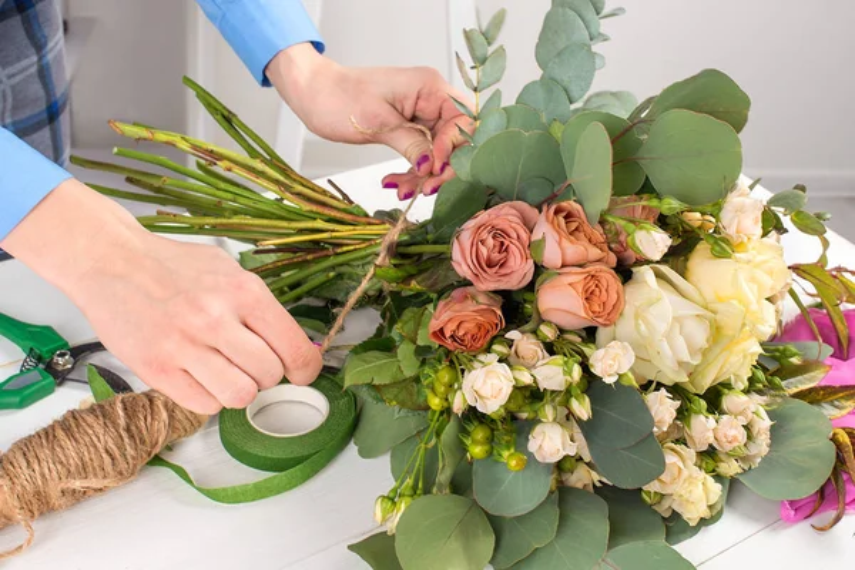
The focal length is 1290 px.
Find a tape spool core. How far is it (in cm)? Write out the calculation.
Location: (288, 411)
Opposite edges: (247, 415), (328, 406)
Span in pixels = sqrt((328 - 247)^2 + (415 - 406)^2) = 81 px
Physical span: about 5.6 cm
Distance from the camera = focal length * physical span / span in pixels = 1290 * 5.6 / 81 = 89.2 cm
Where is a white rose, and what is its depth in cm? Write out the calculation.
Location: (661, 325)
Opposite edges: (651, 265), (670, 384)
Span in pixels = sqrt((670 - 651)^2 + (384 - 265)^2) = 121 px
Physical span: about 6.8 cm
Distance from the camera = focal length * physical span / span in pixels = 1290 * 6.8 / 121 = 72.5 cm
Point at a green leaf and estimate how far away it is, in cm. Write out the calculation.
Location: (706, 99)
Opposite edges: (659, 96), (750, 101)
Span in pixels = sqrt((750 - 659)^2 + (101 - 96)^2) = 91 px
Physical span: about 5.3 cm
Distance from the camera = focal length * physical span / span in pixels = 1290 * 5.3 / 91 = 75.1 cm
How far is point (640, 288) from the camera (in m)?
0.737
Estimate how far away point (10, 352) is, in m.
0.902
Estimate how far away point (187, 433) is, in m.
0.852
